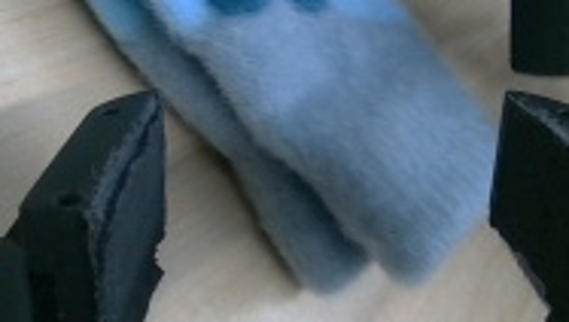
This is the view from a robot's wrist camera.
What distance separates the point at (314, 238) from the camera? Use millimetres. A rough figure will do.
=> 131 mm.
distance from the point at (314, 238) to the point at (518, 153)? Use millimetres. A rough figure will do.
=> 48 mm.
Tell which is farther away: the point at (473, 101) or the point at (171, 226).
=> The point at (473, 101).
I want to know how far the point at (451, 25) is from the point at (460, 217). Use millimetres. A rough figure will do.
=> 116 mm.
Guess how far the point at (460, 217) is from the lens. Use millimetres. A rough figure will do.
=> 133 mm.
